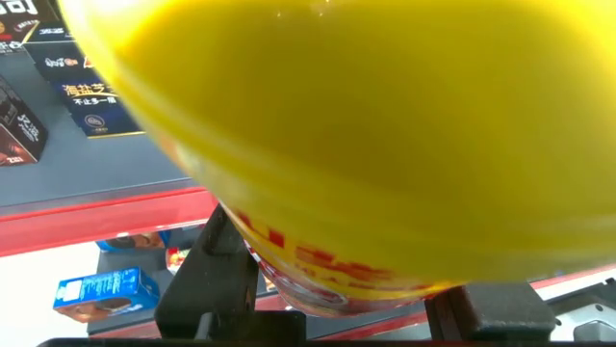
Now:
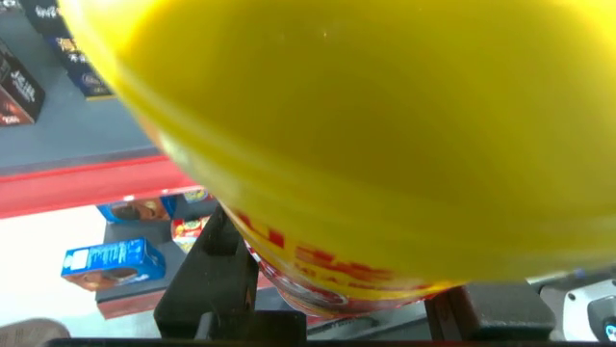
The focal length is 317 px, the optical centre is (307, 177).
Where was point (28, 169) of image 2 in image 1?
[30, 207]
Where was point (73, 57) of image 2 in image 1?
[78, 101]
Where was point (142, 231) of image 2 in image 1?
[137, 260]
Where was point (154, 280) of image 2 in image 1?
[148, 310]
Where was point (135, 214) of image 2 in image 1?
[129, 242]
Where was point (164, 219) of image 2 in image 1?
[158, 247]
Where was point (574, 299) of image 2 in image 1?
[560, 324]
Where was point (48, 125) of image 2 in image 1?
[50, 164]
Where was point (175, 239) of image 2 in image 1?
[170, 268]
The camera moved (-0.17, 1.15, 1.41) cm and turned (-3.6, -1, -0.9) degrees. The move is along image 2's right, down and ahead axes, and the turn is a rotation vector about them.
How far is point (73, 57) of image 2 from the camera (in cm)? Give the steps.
In image 1: (78, 101)
Lens distortion: small
Corrected for the turn = (78, 101) rotated by (3.6, 1, 0.9) degrees = (84, 77)
Parallax in y = 77 − 57 = 20 px
Pixels from centre = 77 − 177 = -100 px
Depth = (focal length × move down − pixels from centre × move ahead) ÷ parallax = (317 × 1.15 − (-100) × 1.41) ÷ 20 = (364.55 − (-141)) ÷ 20 = 505.55 ÷ 20 = 25.3 cm
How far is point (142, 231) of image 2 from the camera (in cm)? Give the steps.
In image 1: (137, 260)
Lens distortion: small
Corrected for the turn = (137, 260) rotated by (3.6, 1, 0.9) degrees = (145, 236)
Parallax in y = 236 − 231 = 5 px, too small to triangulate
Depth ≈ 63.5 cm
